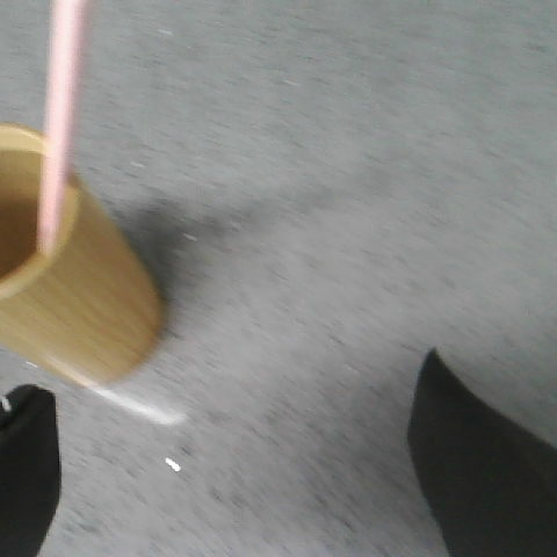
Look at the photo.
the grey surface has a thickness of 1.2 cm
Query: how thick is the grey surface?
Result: 1.2 cm
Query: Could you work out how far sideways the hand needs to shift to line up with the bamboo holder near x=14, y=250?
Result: 11.0 centimetres to the left
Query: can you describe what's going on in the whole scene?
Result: a round, tan cup that looks like bamboo or wood sits at the left on a grey, speckled surface, with a thin pink stick poking out of it. two dark gripper fingers come in from the bottom corners, and the rest of the surface is mostly empty.
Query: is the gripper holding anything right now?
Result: no, nothing
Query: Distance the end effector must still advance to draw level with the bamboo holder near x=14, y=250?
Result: 18.2 centimetres
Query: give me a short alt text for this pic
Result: a tan wooden-looking cup with a pink stick in it on a speckled grey surface, with dark gripper fingers at the lower edges.
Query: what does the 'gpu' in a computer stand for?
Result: graphics processing unit
